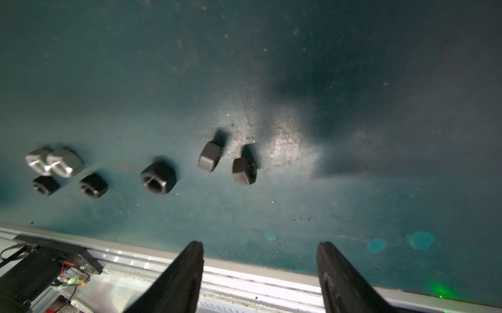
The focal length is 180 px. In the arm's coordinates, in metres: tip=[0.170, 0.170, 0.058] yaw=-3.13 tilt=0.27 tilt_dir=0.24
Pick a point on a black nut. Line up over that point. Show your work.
Black nut: at (157, 175)
Going straight down, the gripper lands at: (272, 192)
Error right in the picture ≈ -0.091 m
Error up in the picture ≈ 0.007 m
Picture right, in the arm's axes = (cos(yaw), sin(yaw)) = (cos(-3.13), sin(-3.13)) = (-1.000, -0.012)
Picture up, in the arm's axes = (-sin(yaw), cos(yaw)) = (0.012, -1.000)
Move = error right × picture right + error up × picture up = -0.091 × (-1.000, -0.012) + 0.007 × (0.012, -1.000) = (0.091, -0.006) m
New position = tip + move = (0.170, 0.170) + (0.091, -0.006) = (0.261, 0.164) m
Length of the move = √(0.091² + (-0.006)²) = 0.091 m
Lined up before the move (within 0.02 m)? 0.091 ≥ 0.02, so no
